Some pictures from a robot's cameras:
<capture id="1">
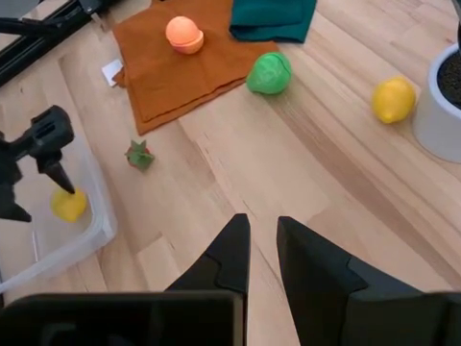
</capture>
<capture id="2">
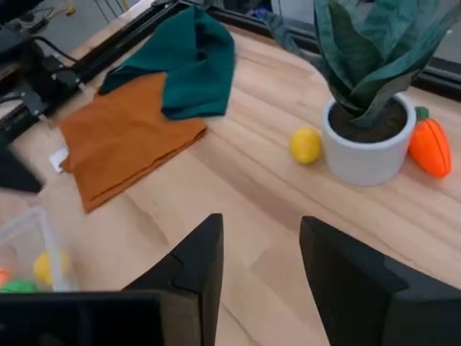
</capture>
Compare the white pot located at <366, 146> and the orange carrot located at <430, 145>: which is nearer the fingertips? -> Between the white pot located at <366, 146> and the orange carrot located at <430, 145>, the closer to the fingers is the white pot.
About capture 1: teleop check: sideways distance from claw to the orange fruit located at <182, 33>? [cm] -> The sideways correction needed to align the end effector with the orange fruit located at <182, 33> is 7.6 cm left.
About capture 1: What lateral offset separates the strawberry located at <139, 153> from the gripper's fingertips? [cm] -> Seen from the wrist camera, the strawberry located at <139, 153> is offset from the fingertips by 12.6 cm left.
